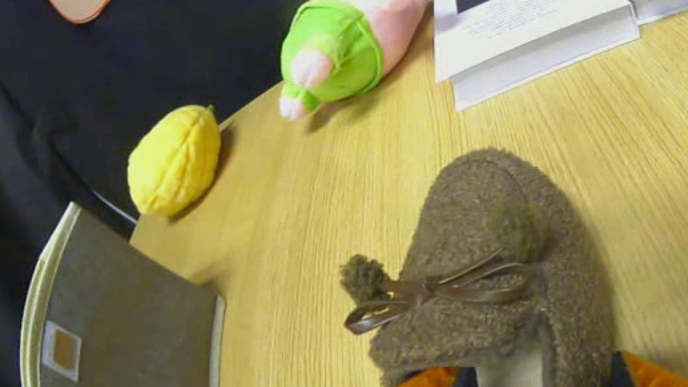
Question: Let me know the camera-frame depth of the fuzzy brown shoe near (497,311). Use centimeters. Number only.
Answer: 14.2

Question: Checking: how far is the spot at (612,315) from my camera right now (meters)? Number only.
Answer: 0.161

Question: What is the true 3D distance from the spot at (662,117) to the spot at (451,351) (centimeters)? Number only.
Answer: 20.5

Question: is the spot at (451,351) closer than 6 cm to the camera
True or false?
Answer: false

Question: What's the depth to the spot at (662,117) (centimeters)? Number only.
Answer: 20.7

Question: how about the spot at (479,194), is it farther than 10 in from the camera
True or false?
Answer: false

